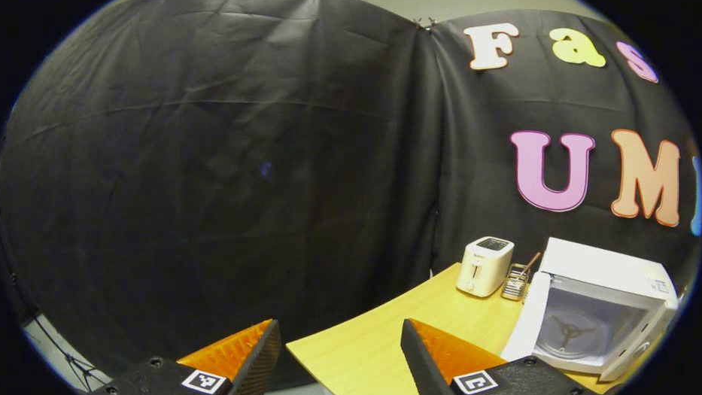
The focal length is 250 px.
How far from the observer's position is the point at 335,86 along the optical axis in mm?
647

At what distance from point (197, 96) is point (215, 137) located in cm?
13.4

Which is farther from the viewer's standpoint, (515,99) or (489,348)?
(515,99)

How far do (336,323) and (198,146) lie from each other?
737mm

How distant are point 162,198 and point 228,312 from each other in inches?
14.74

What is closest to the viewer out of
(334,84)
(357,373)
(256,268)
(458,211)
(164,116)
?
(357,373)

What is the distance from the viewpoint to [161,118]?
39.8 cm

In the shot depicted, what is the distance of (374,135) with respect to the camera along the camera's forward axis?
0.738 metres

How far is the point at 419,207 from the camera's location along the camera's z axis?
2.926ft

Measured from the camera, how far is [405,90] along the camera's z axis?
79.4 cm

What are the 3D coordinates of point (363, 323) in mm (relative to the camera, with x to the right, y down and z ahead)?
(33, 335, 495)

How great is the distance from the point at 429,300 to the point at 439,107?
825mm

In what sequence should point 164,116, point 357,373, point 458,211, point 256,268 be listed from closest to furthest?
point 357,373
point 164,116
point 256,268
point 458,211

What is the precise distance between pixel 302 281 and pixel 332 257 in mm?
116

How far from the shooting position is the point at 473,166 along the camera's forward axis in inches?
33.43

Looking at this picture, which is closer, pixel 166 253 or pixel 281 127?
pixel 166 253

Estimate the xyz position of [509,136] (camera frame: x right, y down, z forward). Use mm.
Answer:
(584, -271, 728)

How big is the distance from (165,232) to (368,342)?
537mm

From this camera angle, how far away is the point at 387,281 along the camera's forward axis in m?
0.887

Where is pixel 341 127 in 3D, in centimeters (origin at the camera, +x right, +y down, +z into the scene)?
(-2.7, -23.1, 67.0)

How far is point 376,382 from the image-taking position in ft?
1.002

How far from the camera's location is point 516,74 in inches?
25.04

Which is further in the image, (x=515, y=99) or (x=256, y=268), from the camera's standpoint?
(x=515, y=99)
